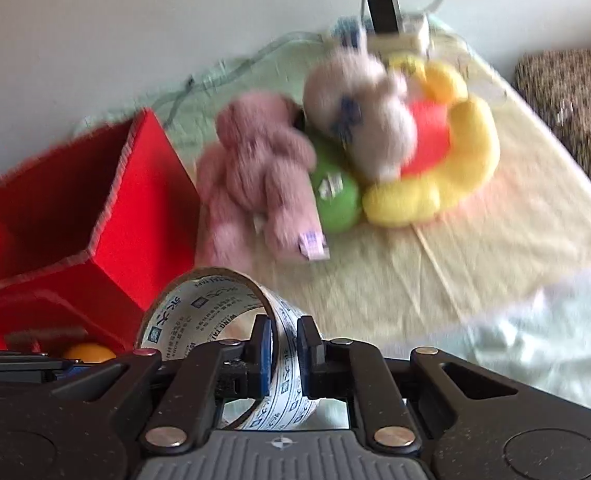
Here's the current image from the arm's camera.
Relative to the camera, pixel 516,171 sits at a depth of 0.345m.
The depth of pixel 288,44 minus the depth of pixel 573,344 comes out to 0.441m.
The z-distance from the camera to pixel 269,50 is 0.671m.
Pixel 288,44 lies at a distance from pixel 201,185 of about 0.450m.
Pixel 467,130 appears at a camera distance of 0.267m.
Looking through the camera, pixel 201,185 is about 0.360m away.
In camera coordinates, pixel 319,117 has a depth of 0.297m.
